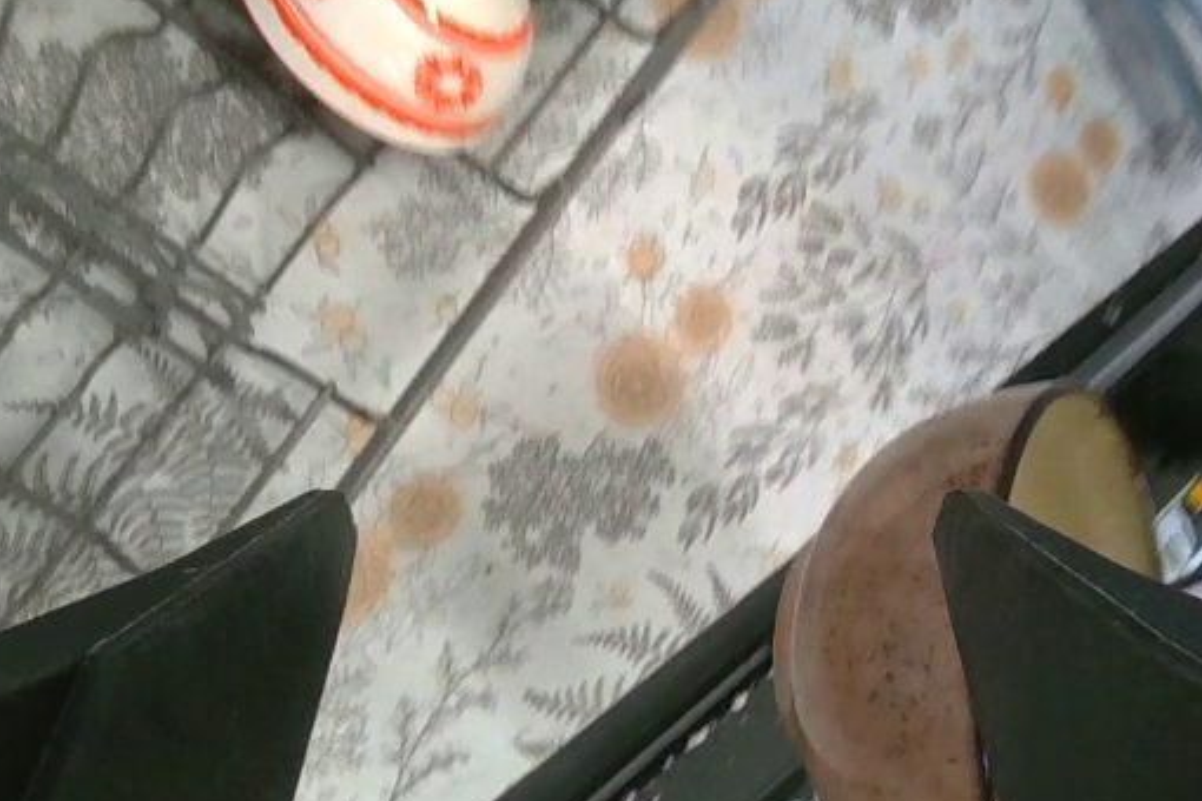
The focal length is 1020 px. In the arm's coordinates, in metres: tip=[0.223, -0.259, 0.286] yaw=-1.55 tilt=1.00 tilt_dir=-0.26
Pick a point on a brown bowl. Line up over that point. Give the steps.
Brown bowl: pixel (885, 740)
Where the gripper would land: (384, 468)
Error right in the picture ≈ 0.061 m
Error up in the picture ≈ -0.048 m
Picture right, in the arm's axes = (cos(yaw), sin(yaw)) = (cos(-1.55), sin(-1.55)) = (0.021, -1.000)
Picture up, in the arm's axes = (-sin(yaw), cos(yaw)) = (1.000, 0.021)
Move = error right × picture right + error up × picture up = 0.061 × (0.021, -1.000) + (-0.048) × (1.000, 0.021) = (-0.047, -0.062) m
Target = tip + move = (0.223, -0.259) + (-0.047, -0.062) = (0.176, -0.321) m
Length of the move = √((-0.047)² + (-0.062)²) = 0.078 m
Lined up to begin with (within 0.02 m)? 0.078 ≥ 0.02, so no
